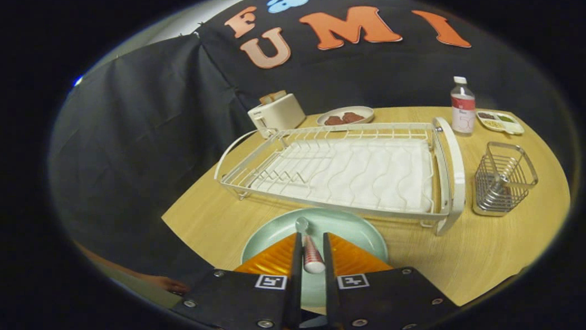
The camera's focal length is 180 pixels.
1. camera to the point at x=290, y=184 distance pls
415mm
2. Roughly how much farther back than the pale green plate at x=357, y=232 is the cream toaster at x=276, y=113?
386mm
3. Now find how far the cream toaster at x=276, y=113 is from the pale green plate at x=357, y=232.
518mm
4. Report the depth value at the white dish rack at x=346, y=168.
379mm
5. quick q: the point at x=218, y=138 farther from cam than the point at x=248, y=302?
yes
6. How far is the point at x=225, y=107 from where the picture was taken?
1069mm
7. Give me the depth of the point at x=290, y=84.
873mm
